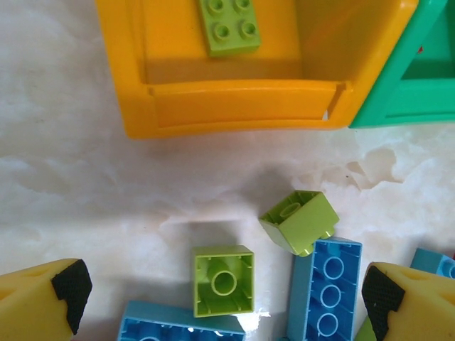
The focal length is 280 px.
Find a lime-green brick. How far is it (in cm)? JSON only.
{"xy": [229, 23], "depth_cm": 16.3}
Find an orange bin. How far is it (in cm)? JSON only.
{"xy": [294, 97], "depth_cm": 13.6}
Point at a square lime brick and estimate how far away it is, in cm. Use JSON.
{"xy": [223, 269], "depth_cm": 14.9}
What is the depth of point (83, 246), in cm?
15.4
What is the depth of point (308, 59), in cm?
17.4
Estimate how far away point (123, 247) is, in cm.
15.8
